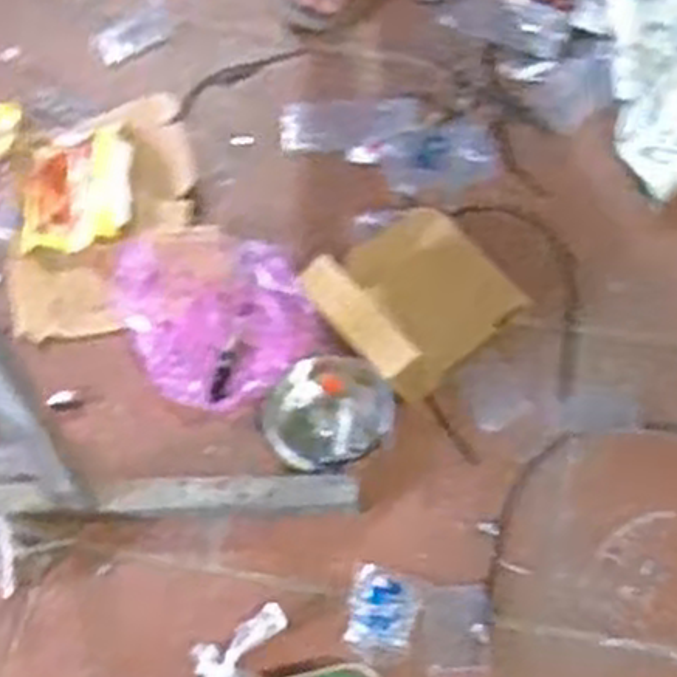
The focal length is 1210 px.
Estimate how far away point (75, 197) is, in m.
1.628
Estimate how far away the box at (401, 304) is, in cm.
152.3
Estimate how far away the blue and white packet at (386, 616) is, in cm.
138.6
